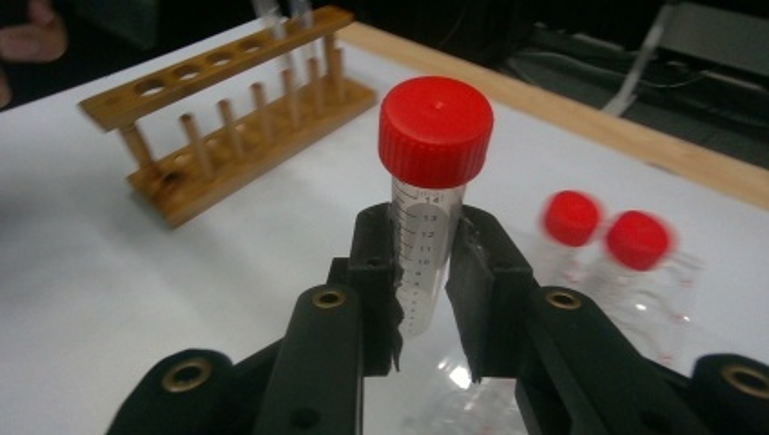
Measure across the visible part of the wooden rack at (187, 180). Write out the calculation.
True span ≈ 10.6 cm
Opposite edges: (212, 50), (261, 173)
Span in pixels = √((261 - 212)² + (173 - 50)²) = 132 px
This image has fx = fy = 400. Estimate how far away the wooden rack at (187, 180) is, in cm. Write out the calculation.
Depth = focal length · true span / span in pixels = 400 · 10.6 / 132 = 32.1 cm
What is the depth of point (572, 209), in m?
0.147
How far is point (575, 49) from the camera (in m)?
1.907
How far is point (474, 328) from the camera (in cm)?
8.2
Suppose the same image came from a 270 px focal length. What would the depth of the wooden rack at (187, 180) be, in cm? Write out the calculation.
Depth = focal length · true span / span in pixels = 270 · 10.6 / 132 = 21.7 cm
